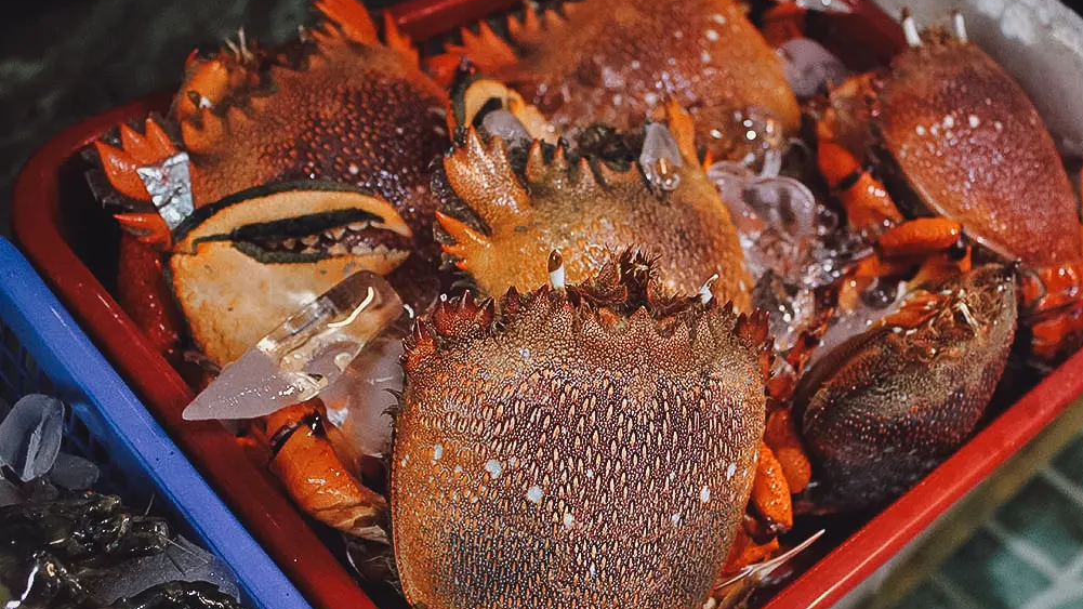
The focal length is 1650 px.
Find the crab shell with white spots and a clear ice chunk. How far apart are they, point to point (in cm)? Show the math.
Crab shell with white spots: at (573, 486), depth ~ 46.5 cm
Clear ice chunk: at (300, 353), depth ~ 51.4 cm
Difference in the image plane ~ 9.5 cm
Depth difference = 51.4 - 46.5 = 4.9 cm
Distance = sqrt(difference in the image plane**2 + depth difference**2) = sqrt(9.5**2 + 4.9**2) = 10.7 cm
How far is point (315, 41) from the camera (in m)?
0.597
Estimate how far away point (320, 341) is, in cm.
51.6
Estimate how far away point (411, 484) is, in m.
0.480
